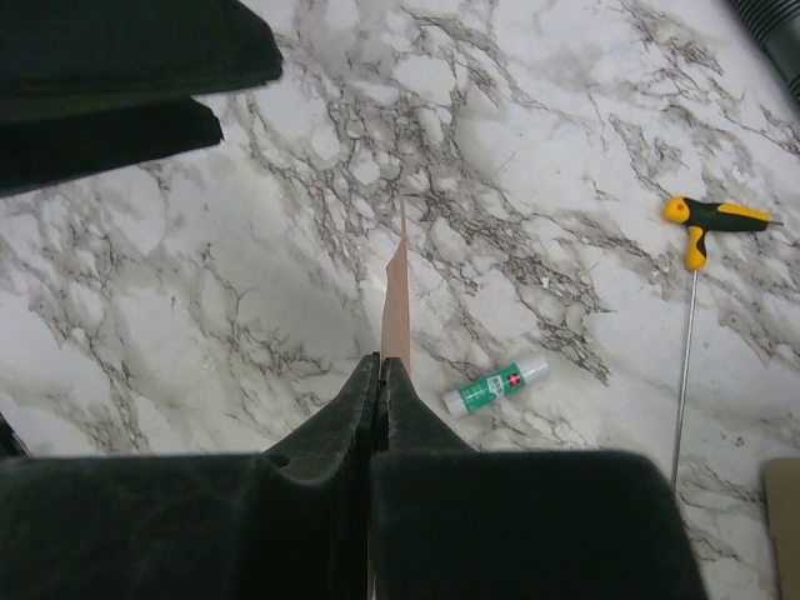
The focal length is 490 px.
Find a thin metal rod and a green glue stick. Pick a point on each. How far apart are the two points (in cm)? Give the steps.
Thin metal rod: pixel (684, 378), depth ≈ 37.2 cm
Green glue stick: pixel (529, 369), depth ≈ 36.3 cm
Offset in the image plane ≈ 12.2 cm
Depth offset = 37.2 - 36.3 = 0.9 cm
Straight-line distance = √(offset in the image plane² + depth offset²) = √(12.2² + 0.9²) = 12.2 cm
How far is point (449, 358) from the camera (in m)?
0.39
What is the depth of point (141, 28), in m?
0.09
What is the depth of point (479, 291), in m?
0.39
